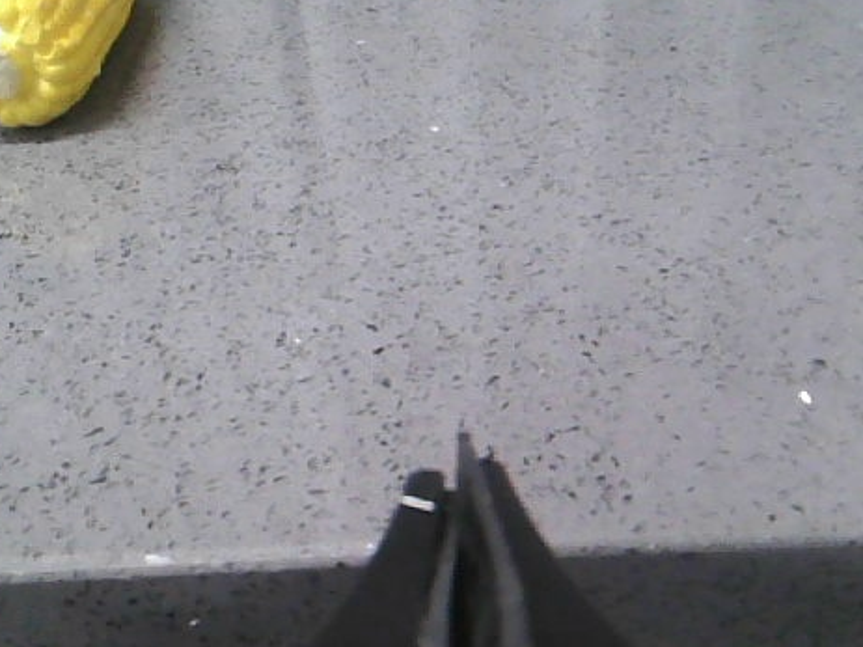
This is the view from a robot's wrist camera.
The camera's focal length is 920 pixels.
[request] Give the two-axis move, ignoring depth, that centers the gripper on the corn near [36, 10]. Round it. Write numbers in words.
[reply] five inches left; two inches up
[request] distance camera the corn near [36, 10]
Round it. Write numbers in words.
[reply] eleven inches
